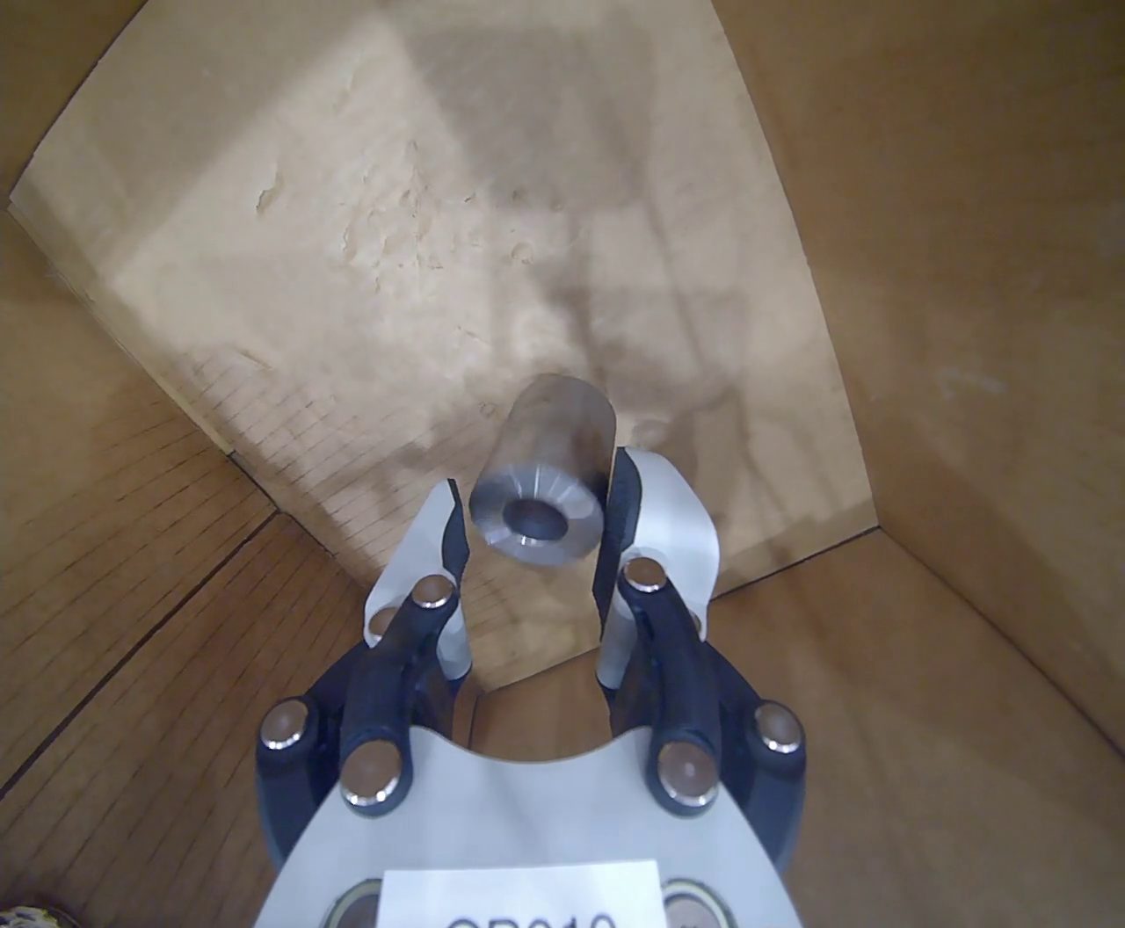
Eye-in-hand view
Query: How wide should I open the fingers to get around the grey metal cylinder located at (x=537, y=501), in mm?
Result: approx. 34 mm
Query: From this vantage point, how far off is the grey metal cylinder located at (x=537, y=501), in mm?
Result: approx. 111 mm
